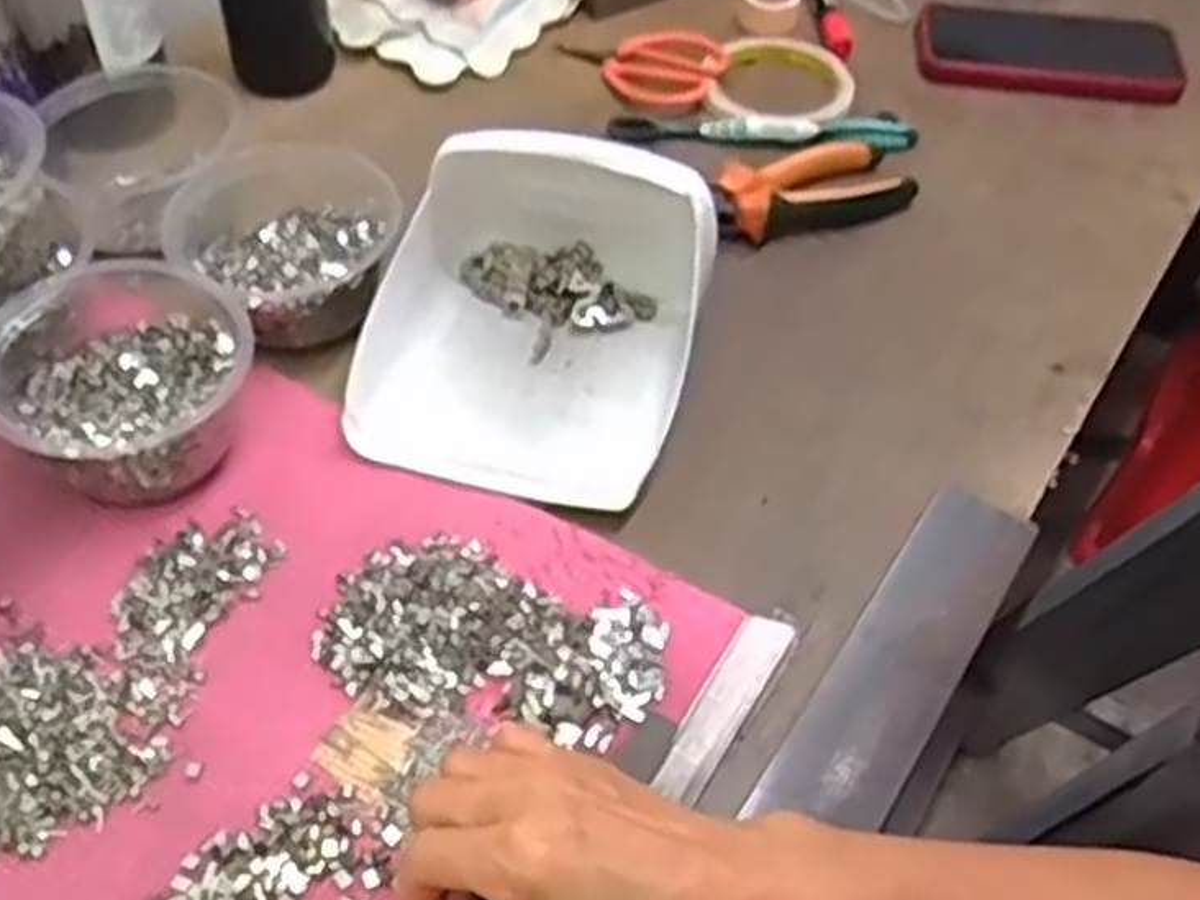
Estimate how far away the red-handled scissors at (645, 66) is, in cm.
76.4
